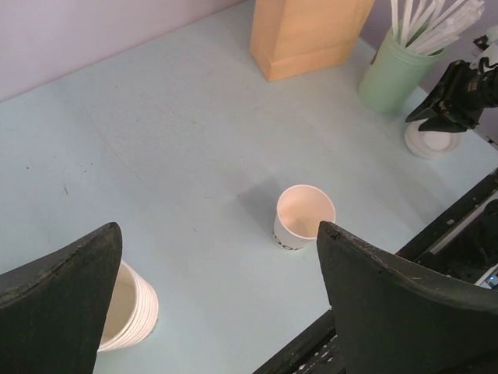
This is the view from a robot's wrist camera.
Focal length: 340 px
lateral correction for the paper cup seen at (304,206): 0.14 metres right
the paper cup seen at (304,206) axial distance ahead of gripper: 0.25 metres
